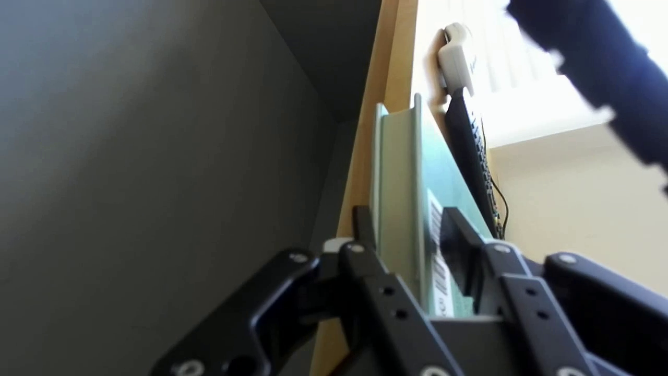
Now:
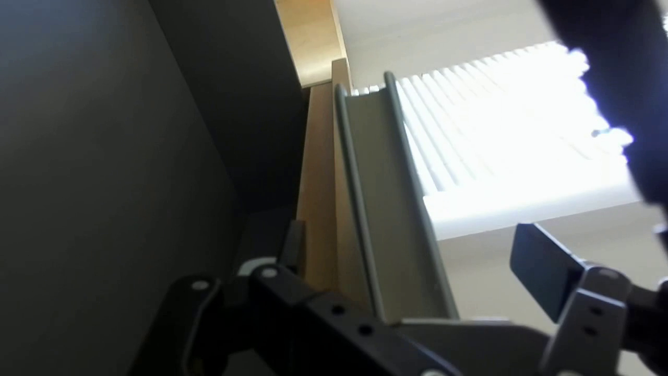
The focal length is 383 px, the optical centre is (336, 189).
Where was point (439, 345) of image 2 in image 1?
on the gripper
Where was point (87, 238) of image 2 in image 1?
[186, 177]
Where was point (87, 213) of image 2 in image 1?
[182, 155]
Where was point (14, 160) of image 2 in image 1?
[113, 124]
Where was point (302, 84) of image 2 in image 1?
out of view
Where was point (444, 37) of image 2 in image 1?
out of view
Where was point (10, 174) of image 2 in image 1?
[113, 136]
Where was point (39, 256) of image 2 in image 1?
[150, 198]
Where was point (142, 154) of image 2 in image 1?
[223, 89]
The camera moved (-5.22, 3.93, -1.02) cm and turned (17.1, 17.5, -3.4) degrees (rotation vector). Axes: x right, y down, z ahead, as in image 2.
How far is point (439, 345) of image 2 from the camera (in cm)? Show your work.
Match in image 1: it moves with the camera, so can't triangulate
Depth ≈ 8.7 cm
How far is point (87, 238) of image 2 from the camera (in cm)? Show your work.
Match in image 1: (186, 177)
Lens distortion: small
Without the rotation = (186, 177) rotated by (-17.1, -17.5, 3.4) degrees = (15, 289)
Parallax in x = 15 − 87 = -72 px
Pixels from centre = 15 − 336 = -321 px
Depth = (focal length × move right − pixels from centre × move ahead) ÷ parallax = (383 × (-5.22) − (-321) × (-1.02)) ÷ (-72) = (-1999.26 − 327.42) ÷ (-72) = -2326.68 ÷ (-72) = 32.3 cm
